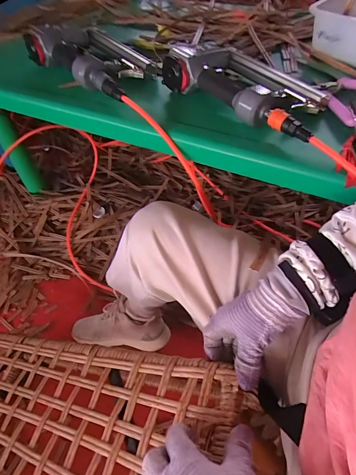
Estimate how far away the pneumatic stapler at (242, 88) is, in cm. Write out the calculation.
Endpoints: (172, 45), (320, 110)
Real span ≈ 25.9 cm
Apparent span = √((320 - 172)² + (110 - 45)²) = 162 px
Focal length ≈ 300 px
Depth = focal length · real span / apparent span = 300 · 25.9 / 162 = 48.0 cm
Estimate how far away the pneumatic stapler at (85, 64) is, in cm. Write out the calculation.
Endpoints: (38, 27), (143, 78)
Real span ≈ 22.0 cm
Apparent span = √((143 - 38)² + (78 - 27)²) = 117 px
Depth = focal length · real span / apparent span = 300 · 22.0 / 117 = 56.4 cm
